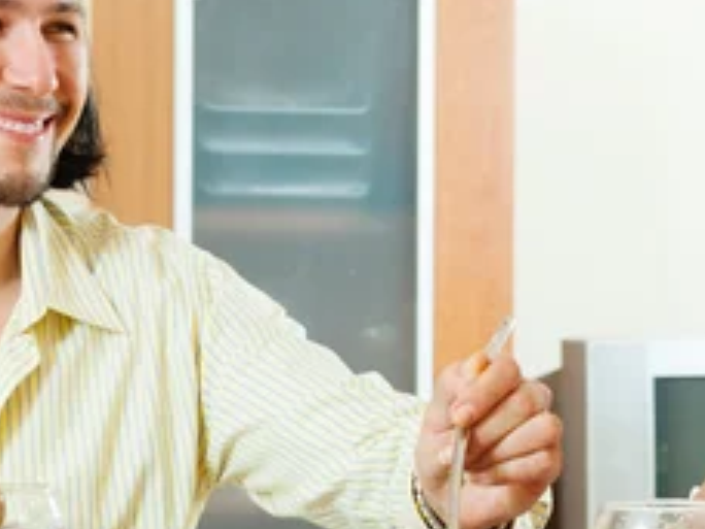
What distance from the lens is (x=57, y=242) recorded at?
2633 mm

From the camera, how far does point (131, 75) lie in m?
4.39

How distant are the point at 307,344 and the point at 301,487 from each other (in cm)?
16

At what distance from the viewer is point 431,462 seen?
7.33 feet

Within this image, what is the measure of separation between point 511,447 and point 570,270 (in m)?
2.91

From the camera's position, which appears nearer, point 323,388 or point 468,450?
point 468,450

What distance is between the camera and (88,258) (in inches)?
104

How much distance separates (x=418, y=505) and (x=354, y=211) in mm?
2117

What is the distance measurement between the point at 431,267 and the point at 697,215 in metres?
0.83

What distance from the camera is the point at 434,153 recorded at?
14.6ft

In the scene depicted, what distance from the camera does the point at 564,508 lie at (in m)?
4.30

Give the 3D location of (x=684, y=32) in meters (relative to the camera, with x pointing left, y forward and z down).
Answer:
(-0.66, 5.04, -0.46)

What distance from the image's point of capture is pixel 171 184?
13.9 ft

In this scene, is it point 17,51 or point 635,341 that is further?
point 635,341

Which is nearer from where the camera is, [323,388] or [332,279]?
[323,388]

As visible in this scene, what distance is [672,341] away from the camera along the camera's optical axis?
4295 millimetres

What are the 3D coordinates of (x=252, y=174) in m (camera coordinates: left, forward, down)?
(0.17, 4.33, -0.15)

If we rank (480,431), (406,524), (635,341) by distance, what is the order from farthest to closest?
1. (635,341)
2. (406,524)
3. (480,431)

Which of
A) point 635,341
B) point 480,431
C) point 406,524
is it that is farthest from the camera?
point 635,341

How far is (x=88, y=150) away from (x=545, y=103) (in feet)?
7.09

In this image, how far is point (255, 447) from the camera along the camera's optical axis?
2626 millimetres

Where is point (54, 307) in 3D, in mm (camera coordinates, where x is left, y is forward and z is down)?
(299, 2548, 44)

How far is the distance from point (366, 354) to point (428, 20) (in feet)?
1.95
